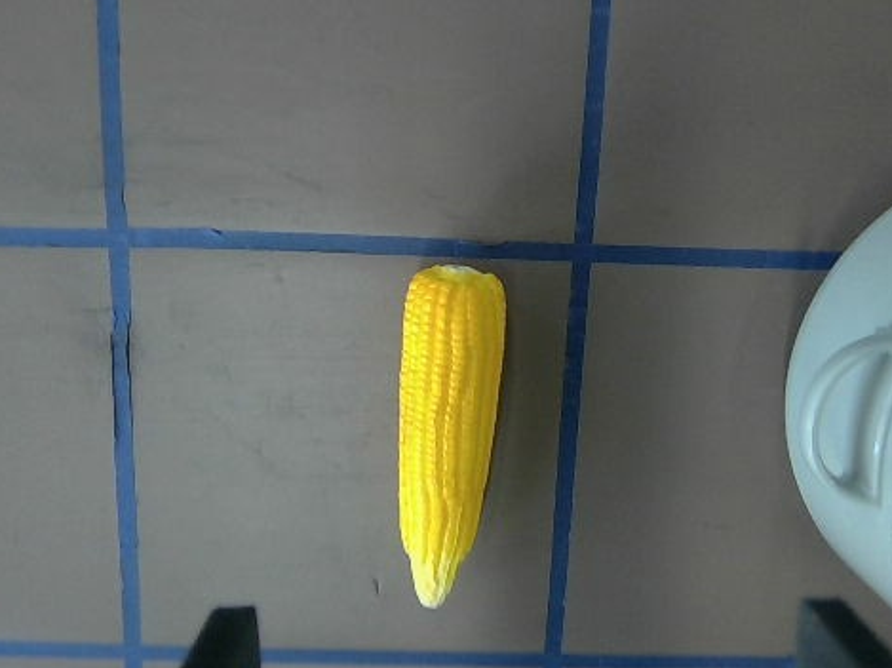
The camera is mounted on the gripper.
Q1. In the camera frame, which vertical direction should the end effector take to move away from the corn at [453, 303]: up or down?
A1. Down.

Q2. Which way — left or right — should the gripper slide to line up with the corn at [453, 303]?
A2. Left.

